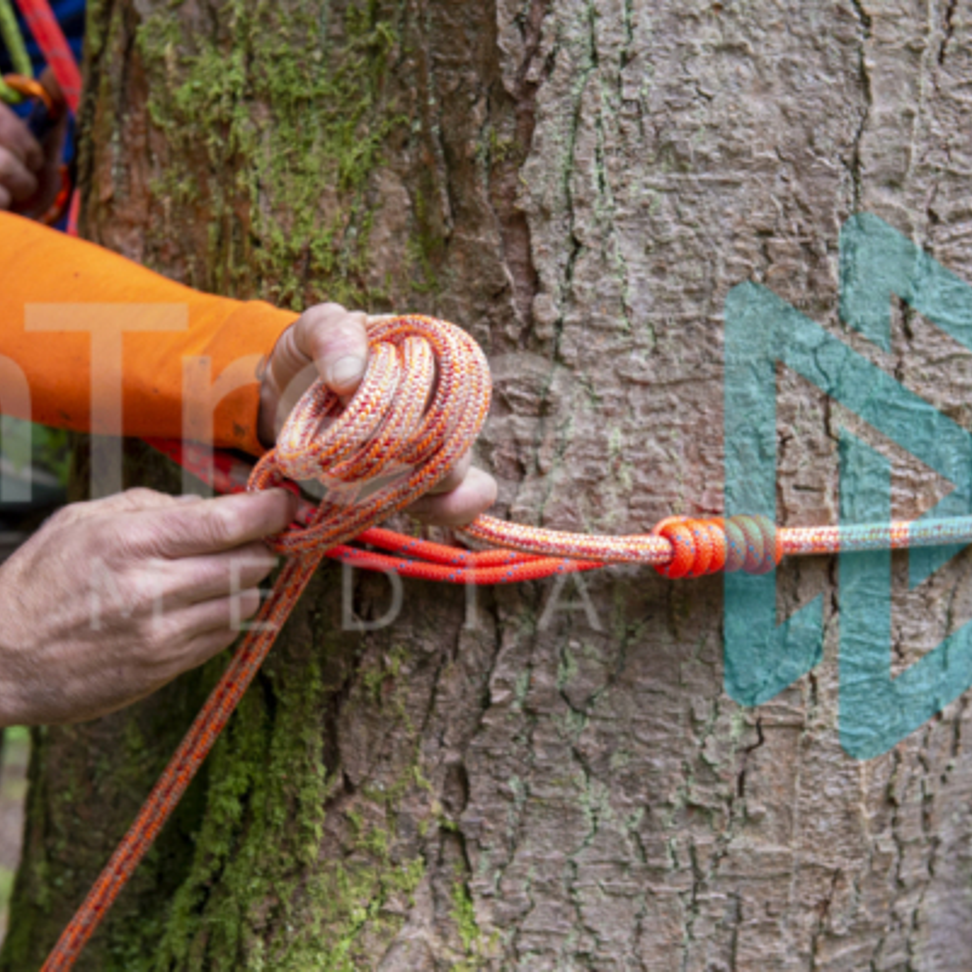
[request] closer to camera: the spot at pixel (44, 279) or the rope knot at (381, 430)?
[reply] The rope knot at (381, 430).
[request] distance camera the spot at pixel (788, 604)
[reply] Approximately 66.4cm.
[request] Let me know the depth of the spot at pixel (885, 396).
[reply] Approximately 65.8cm.
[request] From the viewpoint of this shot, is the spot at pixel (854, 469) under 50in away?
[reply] Yes.
